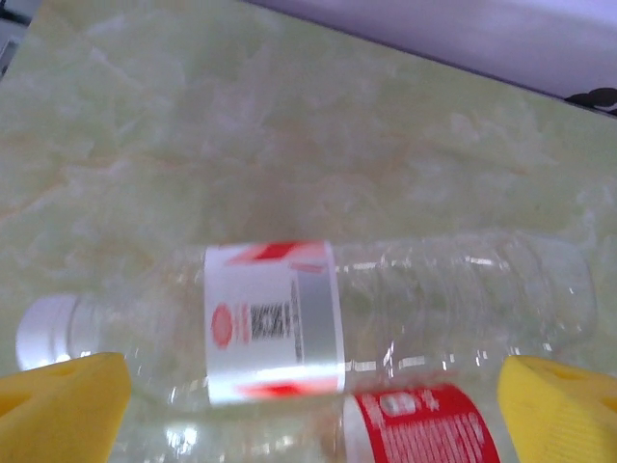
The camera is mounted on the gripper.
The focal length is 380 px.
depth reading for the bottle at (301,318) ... 5.3 inches.
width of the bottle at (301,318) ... 2.2 inches.
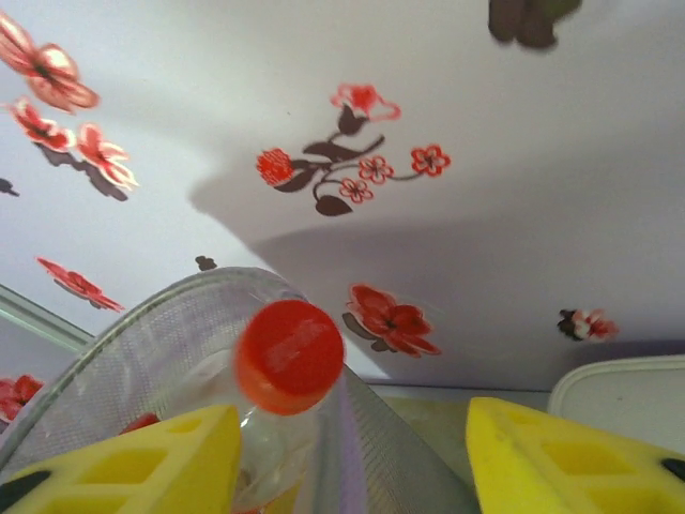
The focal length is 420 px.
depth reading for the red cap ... 4.4 inches.
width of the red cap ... 1.1 inches.
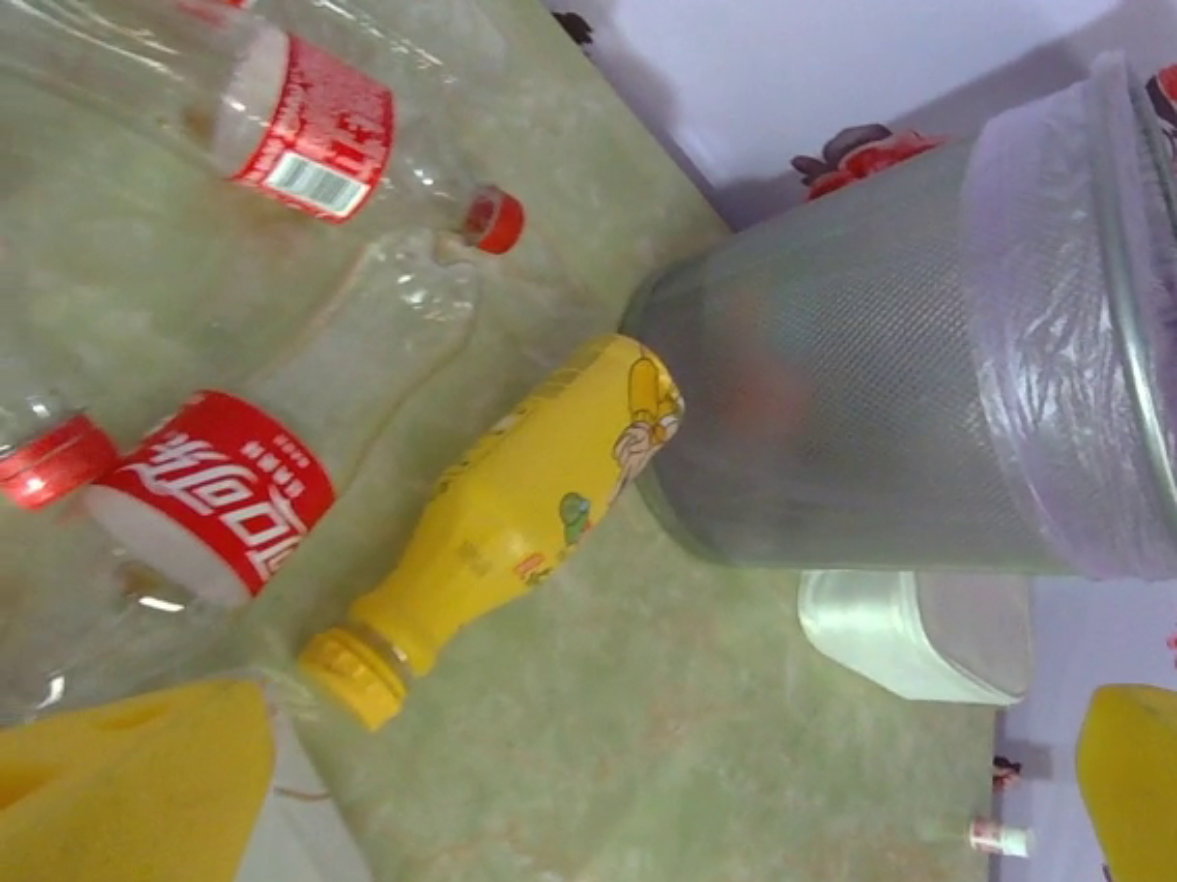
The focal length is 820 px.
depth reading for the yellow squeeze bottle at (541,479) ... 13.9 inches.
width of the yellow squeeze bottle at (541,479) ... 2.4 inches.
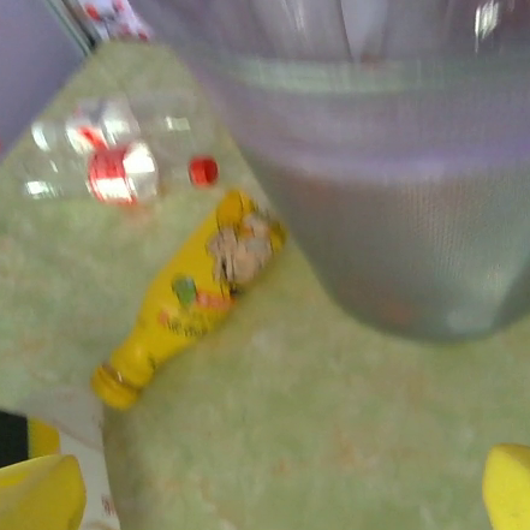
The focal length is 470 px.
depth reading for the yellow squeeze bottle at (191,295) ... 14.7 inches.
